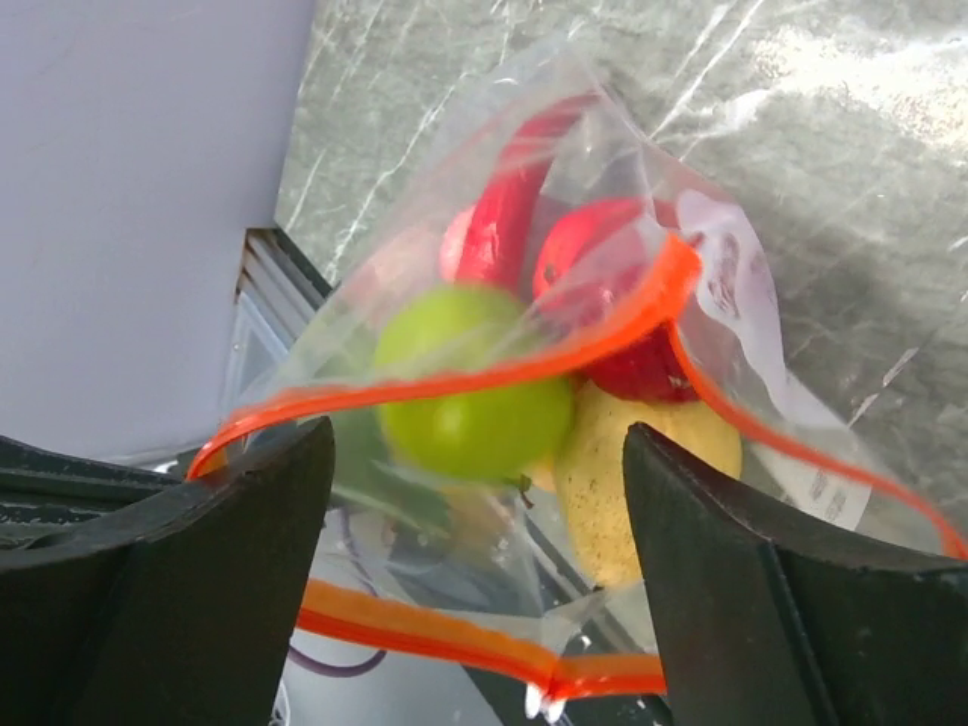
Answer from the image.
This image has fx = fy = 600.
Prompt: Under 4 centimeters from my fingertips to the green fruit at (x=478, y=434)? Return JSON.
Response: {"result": false}

